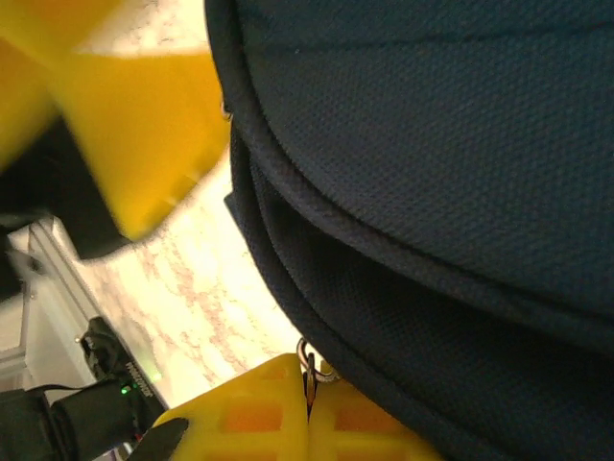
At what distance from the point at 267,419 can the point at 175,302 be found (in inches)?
10.60

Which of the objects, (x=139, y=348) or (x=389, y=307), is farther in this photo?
(x=139, y=348)

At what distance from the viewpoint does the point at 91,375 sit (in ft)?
1.47

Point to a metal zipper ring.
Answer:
(310, 359)

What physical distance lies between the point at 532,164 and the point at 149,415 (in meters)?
0.40

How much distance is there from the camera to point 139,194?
0.369ft

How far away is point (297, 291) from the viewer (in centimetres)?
7.7

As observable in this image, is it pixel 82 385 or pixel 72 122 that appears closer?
pixel 72 122

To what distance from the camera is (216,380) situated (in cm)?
29.1

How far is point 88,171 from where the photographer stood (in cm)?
11.2

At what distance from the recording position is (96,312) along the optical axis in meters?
0.42

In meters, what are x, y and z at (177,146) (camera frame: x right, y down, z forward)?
(-0.038, -0.026, 0.111)

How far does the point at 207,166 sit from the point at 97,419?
330mm

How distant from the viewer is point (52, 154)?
0.362ft

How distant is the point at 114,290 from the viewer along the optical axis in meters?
0.39

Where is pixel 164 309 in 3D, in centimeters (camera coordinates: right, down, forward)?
(-12.4, 6.6, 32.8)

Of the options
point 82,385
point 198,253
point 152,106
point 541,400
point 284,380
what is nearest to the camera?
point 541,400

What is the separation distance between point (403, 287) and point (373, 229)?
1.2 cm
